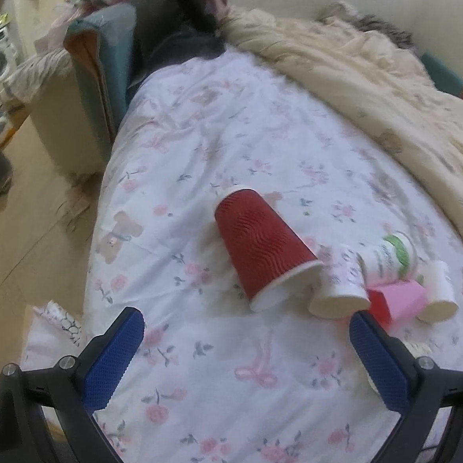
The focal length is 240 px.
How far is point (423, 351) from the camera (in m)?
0.217
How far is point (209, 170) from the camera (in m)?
0.339
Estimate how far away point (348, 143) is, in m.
0.449
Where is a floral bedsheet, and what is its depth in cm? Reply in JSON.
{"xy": [230, 403], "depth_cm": 20.9}
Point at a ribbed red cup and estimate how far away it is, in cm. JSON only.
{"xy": [271, 260], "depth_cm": 21.8}
